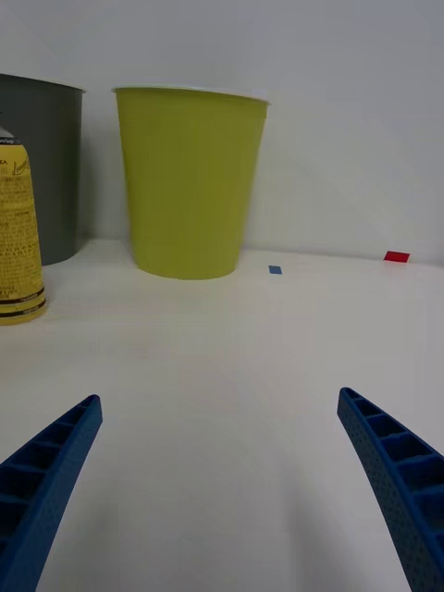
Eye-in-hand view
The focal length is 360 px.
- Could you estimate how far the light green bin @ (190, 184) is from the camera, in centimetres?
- 44.4cm.
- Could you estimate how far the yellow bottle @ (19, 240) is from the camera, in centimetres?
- 32.7cm.
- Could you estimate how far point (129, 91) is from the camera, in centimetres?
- 41.2cm.
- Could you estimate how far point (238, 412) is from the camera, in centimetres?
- 26.9cm.
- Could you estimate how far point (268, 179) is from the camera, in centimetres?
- 62.0cm.
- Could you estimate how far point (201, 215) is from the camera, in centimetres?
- 46.3cm.
